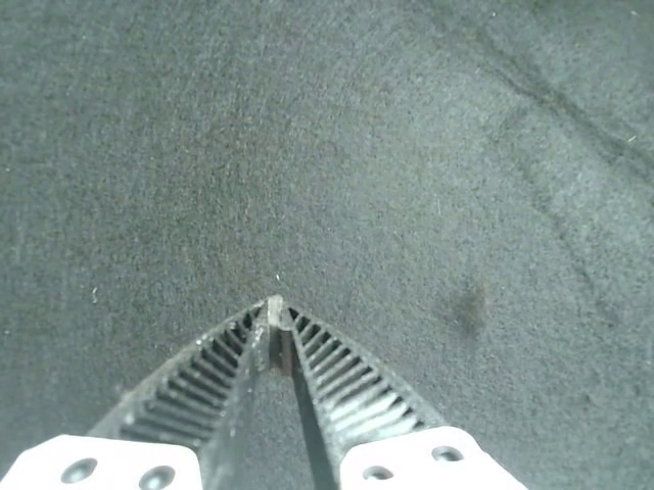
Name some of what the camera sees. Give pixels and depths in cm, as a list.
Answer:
- black mat (409, 153): 19.3 cm

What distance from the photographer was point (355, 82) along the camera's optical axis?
208 millimetres

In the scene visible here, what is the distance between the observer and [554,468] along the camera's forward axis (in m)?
0.141

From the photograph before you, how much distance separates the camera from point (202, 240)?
182 millimetres

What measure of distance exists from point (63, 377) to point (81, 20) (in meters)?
0.168

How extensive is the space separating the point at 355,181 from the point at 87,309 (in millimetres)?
114

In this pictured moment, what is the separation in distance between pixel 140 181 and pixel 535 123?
0.168 metres

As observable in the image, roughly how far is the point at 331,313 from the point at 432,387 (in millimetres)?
42

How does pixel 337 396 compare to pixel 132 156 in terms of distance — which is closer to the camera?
pixel 337 396

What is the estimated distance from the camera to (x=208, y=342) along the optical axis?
10.9cm

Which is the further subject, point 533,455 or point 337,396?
point 533,455

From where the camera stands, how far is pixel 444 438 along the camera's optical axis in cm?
8.1

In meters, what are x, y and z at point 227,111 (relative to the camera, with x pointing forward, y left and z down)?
(0.205, 0.045, -0.058)

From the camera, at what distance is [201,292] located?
0.174m

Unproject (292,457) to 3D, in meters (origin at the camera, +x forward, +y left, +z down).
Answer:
(0.151, 0.011, 0.070)

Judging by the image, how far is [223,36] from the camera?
0.217 metres

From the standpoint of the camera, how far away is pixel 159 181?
0.633 feet
